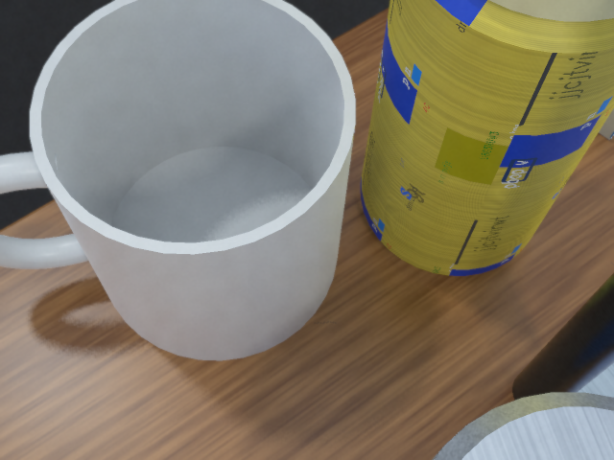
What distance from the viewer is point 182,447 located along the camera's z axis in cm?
26.7

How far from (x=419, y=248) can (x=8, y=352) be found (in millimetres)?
144

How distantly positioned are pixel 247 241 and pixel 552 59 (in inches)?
3.19

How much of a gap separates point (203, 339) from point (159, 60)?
89 millimetres

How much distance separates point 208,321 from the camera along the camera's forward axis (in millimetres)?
243

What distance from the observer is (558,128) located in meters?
0.204

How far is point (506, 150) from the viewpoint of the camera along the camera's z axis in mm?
212

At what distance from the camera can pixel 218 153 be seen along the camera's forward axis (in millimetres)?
310

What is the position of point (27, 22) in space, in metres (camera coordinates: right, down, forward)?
(-0.208, -0.155, 0.613)

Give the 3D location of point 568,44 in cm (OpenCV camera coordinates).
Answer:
(5.5, -3.9, 17.4)

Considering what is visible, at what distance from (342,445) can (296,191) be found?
93 mm

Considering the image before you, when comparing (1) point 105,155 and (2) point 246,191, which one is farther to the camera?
(2) point 246,191

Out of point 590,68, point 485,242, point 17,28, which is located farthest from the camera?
point 17,28

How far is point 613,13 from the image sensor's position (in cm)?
16.9

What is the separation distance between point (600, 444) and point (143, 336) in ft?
0.540

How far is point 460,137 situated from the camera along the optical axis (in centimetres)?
21.2

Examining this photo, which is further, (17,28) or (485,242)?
(17,28)

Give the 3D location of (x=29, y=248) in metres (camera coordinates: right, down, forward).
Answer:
(-0.089, 0.006, 0.264)

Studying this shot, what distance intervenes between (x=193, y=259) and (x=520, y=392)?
0.417 feet

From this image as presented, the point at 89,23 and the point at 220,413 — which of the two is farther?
the point at 220,413

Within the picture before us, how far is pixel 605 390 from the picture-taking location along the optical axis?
27.1 cm

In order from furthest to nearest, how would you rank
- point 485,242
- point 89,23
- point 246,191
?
point 246,191 > point 485,242 > point 89,23

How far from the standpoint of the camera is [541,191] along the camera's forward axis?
9.35 inches
